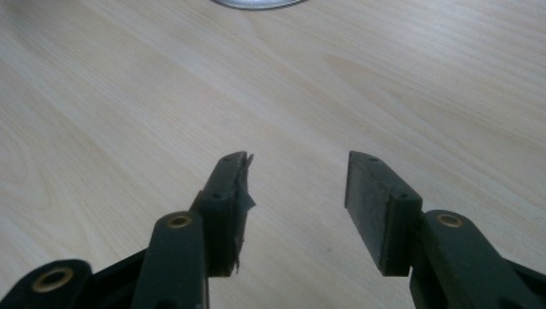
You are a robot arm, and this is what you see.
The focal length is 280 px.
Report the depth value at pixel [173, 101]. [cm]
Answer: 19.4 centimeters.
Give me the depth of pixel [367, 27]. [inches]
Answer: 7.5 inches.
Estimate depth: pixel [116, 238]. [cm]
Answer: 16.3 centimeters.
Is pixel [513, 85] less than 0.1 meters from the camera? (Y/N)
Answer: N.
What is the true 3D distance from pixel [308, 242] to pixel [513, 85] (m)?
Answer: 0.145 meters.
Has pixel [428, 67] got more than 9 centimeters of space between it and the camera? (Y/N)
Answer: Y.
